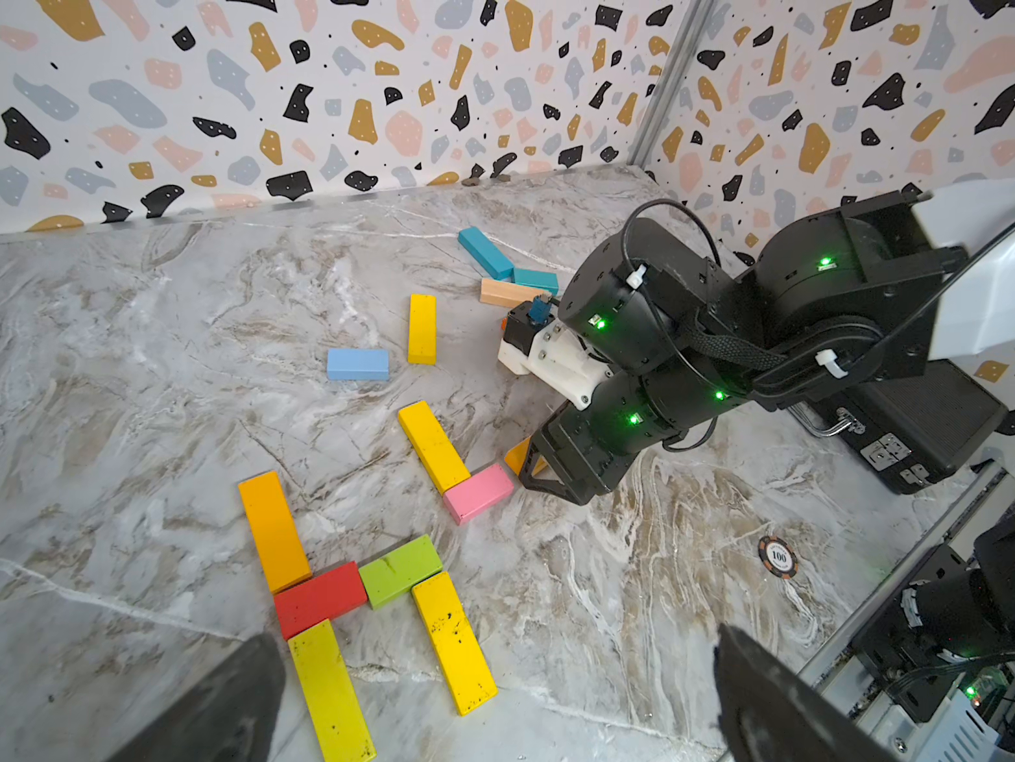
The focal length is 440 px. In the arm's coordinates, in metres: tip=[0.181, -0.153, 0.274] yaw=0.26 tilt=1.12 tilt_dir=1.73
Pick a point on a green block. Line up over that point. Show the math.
Green block: at (406, 566)
Spot straight below the gripper: (413, 724)
Error right in the picture ≈ -0.017 m
Error up in the picture ≈ 0.097 m
Picture right, in the arm's axes = (cos(yaw), sin(yaw)) = (cos(0.26), sin(0.26)) = (0.966, 0.257)
Picture up, in the arm's axes = (-sin(yaw), cos(yaw)) = (-0.257, 0.966)
Move = error right · picture right + error up · picture up = -0.017 · (0.966, 0.257) + 0.097 · (-0.257, 0.966) = (-0.041, 0.089) m
Target = tip + move = (0.181, -0.153) + (-0.041, 0.089) = (0.140, -0.064) m
Length of the move = √((-0.041)² + 0.089²) = 0.098 m
Lined up before the move (within 0.02 m)? 0.098 ≥ 0.02, so no
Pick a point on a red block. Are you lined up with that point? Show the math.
Red block: at (324, 596)
Spot straight below the gripper: (413, 724)
Error right in the picture ≈ -0.074 m
Error up in the picture ≈ 0.072 m
Picture right, in the arm's axes = (cos(yaw), sin(yaw)) = (cos(0.26), sin(0.26)) = (0.966, 0.257)
Picture up, in the arm's axes = (-sin(yaw), cos(yaw)) = (-0.257, 0.966)
Move = error right · picture right + error up · picture up = -0.074 · (0.966, 0.257) + 0.072 · (-0.257, 0.966) = (-0.090, 0.051) m
Target = tip + move = (0.181, -0.153) + (-0.090, 0.051) = (0.091, -0.102) m
Length of the move = √((-0.090)² + 0.051²) = 0.103 m
Lined up (within 0.02 m)? 0.103 ≥ 0.02, so no
